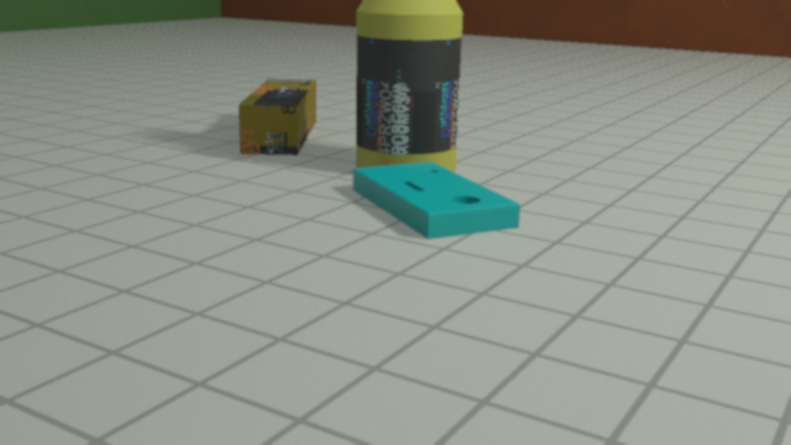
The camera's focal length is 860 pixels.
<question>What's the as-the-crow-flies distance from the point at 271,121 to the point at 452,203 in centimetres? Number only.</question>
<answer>17.5</answer>
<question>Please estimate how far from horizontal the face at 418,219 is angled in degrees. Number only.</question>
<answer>90</answer>
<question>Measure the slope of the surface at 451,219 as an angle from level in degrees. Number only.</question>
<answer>90</answer>
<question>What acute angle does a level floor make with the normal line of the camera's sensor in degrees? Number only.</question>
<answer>17</answer>
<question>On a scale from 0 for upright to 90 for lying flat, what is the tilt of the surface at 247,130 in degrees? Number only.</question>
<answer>0</answer>
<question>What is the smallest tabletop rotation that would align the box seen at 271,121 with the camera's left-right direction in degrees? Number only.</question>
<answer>89</answer>
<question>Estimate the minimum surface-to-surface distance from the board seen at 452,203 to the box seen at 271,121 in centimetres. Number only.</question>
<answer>8.7</answer>
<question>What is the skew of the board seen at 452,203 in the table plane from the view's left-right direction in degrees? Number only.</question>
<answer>65</answer>
